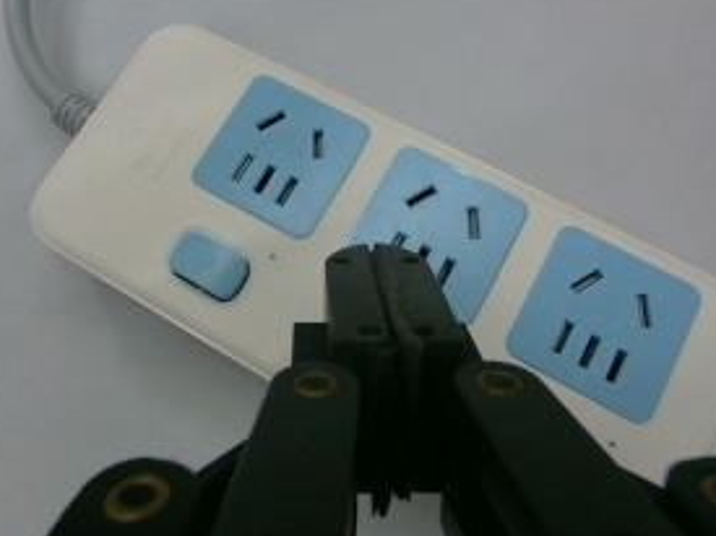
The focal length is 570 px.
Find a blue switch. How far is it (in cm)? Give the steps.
Location: (209, 264)
Endpoints: (176, 247), (244, 285)
Size in pixels = √((244 - 176)² + (285 - 247)²) = 78 px
Physical size ≈ 1.9 cm
Distance from the camera = focal length × physical size / size in pixels = 570 × 1.9 / 78 = 13.9 cm
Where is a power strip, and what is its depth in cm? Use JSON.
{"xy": [230, 173], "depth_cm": 13.9}
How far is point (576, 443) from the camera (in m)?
0.06
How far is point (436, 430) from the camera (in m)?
0.08
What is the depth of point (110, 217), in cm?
13.8
